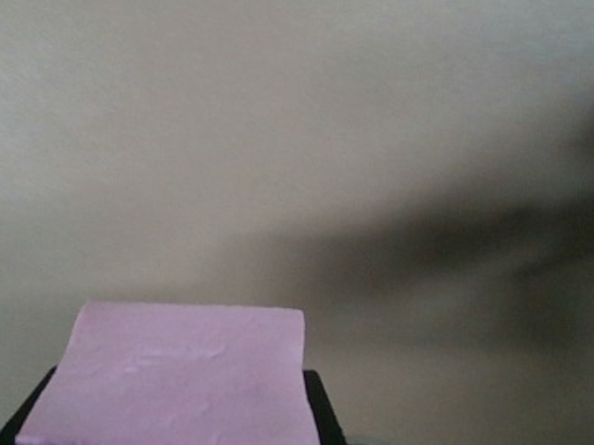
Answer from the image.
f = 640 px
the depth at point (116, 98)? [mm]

approx. 255 millimetres

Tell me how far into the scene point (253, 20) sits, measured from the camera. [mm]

approx. 253 millimetres

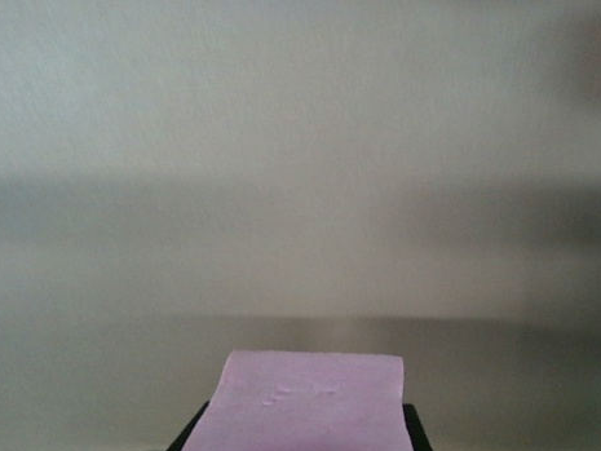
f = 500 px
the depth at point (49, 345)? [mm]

approx. 259 millimetres

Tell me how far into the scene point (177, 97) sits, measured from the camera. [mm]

approx. 232 millimetres

